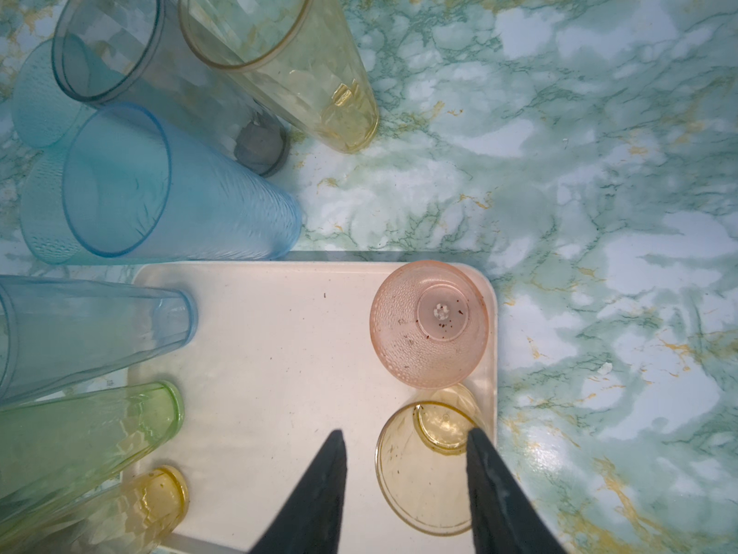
Judge whether the point at [412, 254] lies more than 50 cm away from the camera. Format: JSON
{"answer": false}

How much more depth does the point at [376, 216] have than the point at [495, 496]? Measure in cm. A rough figure will do. Format: JSON
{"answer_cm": 22}

Checking: how far is the point at [376, 216] from the point at [489, 179]? Measure in cm. A rough figure will do. Format: JSON
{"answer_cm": 10}

distance camera the point at [98, 287]
Measure in cm. A rough figure will do. Format: JSON
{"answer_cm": 28}

Give the depth of the point at [640, 394] relative to the camera. Measure in cm. A rough figure will do. Format: JSON
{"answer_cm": 21}

What depth does the camera see the point at [489, 179] at? Measure in cm. A rough figure will do. Format: JSON
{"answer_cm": 25}

